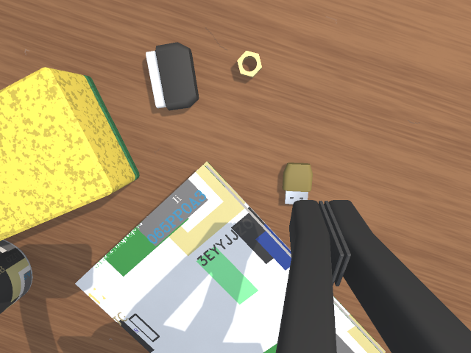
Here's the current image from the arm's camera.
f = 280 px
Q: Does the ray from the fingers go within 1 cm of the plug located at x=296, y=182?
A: No.
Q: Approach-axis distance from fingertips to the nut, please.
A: 8.8 cm.
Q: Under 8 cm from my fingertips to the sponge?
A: No.
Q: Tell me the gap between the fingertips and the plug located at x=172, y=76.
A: 11.4 cm.
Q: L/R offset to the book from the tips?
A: 5.5 cm to the left.
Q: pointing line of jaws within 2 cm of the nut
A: No.
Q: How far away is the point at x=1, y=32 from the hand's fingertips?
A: 21.9 cm.
